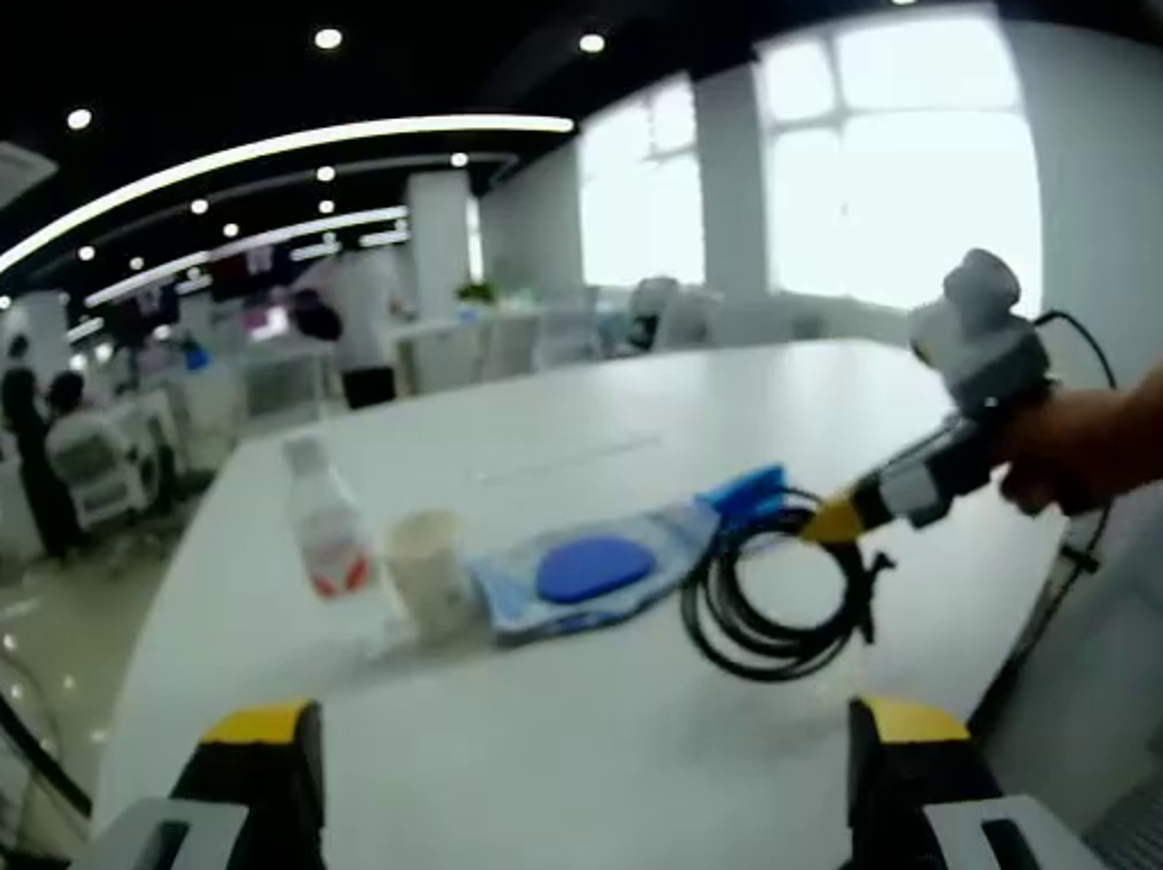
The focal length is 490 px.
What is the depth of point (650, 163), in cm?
325.7
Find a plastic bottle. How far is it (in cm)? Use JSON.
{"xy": [327, 528], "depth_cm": 29.3}
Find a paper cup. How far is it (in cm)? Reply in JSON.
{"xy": [419, 551], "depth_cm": 33.0}
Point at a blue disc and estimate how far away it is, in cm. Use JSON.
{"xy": [592, 567], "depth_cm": 41.9}
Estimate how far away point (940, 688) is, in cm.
25.9
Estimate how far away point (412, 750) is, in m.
0.265
